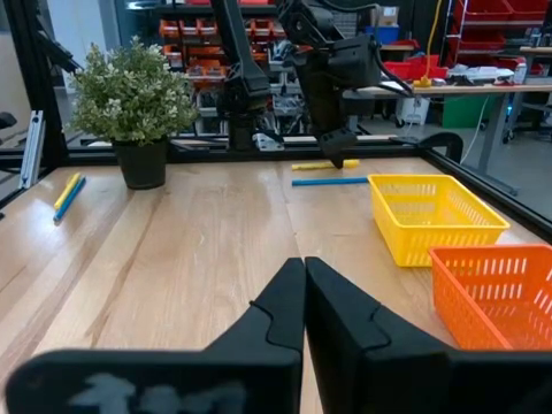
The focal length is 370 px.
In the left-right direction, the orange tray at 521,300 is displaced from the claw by 0.22 m to the right.
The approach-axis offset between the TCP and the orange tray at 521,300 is 0.19 m.
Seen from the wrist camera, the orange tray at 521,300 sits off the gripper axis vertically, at 0.14 m down.
